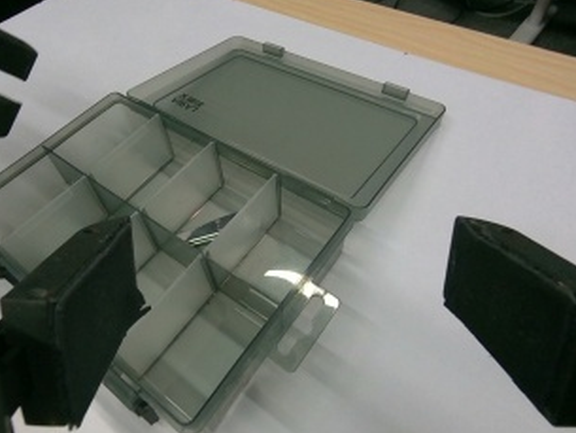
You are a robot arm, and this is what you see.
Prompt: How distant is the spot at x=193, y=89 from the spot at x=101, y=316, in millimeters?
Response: Close to 296 millimeters.

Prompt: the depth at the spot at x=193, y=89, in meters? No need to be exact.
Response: The depth is 0.34 meters.

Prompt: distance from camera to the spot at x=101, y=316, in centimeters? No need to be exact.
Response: The camera is 7 centimeters from the spot at x=101, y=316.

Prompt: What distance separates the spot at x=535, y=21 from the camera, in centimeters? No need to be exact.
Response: It's roughly 142 centimeters from the lens.

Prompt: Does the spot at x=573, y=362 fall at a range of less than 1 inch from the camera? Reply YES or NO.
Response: NO.

